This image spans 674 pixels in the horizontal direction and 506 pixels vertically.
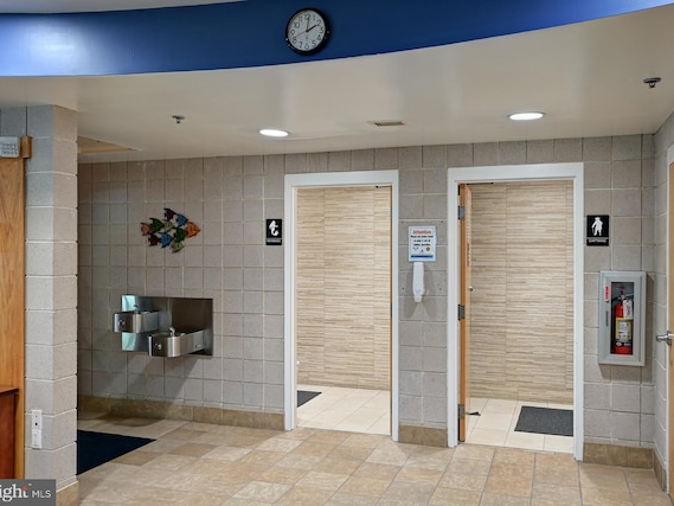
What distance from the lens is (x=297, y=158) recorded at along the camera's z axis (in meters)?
4.97

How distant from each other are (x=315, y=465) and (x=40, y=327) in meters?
2.00

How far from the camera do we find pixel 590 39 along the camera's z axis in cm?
222

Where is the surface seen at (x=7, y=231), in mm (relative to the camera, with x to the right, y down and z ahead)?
(-1809, -117, 3449)

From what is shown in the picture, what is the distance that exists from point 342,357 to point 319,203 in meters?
1.67

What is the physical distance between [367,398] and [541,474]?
7.63 ft

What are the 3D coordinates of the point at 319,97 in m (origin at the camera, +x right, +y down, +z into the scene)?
(-0.09, -0.78, 3.12)

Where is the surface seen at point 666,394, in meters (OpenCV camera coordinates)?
(1.99, 0.85, 3.70)

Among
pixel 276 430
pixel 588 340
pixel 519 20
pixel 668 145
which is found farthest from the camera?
pixel 276 430

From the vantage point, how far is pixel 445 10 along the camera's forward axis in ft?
7.62

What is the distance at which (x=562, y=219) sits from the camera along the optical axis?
5790 millimetres

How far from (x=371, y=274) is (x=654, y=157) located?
3083 mm

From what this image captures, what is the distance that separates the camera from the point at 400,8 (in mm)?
2399

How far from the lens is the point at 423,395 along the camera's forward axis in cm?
463

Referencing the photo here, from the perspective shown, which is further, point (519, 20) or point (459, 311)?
point (459, 311)

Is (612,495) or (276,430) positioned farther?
(276,430)

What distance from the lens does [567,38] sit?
2215mm

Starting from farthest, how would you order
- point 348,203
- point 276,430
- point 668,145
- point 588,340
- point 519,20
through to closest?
point 348,203
point 276,430
point 588,340
point 668,145
point 519,20

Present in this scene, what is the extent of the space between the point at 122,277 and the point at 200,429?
1518 mm

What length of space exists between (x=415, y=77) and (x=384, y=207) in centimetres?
369

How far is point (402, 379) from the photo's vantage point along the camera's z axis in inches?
184

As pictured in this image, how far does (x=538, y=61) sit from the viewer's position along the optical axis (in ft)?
8.17
